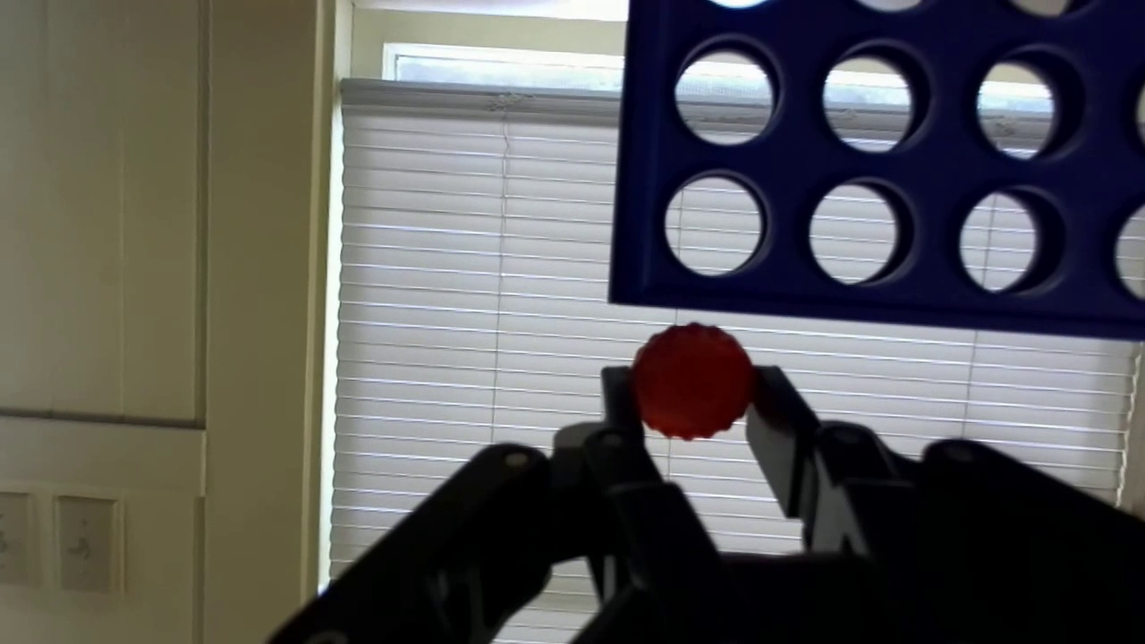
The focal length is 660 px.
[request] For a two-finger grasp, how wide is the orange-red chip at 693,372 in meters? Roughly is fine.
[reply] 0.03m.
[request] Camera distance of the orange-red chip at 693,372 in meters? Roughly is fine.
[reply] 0.15m.
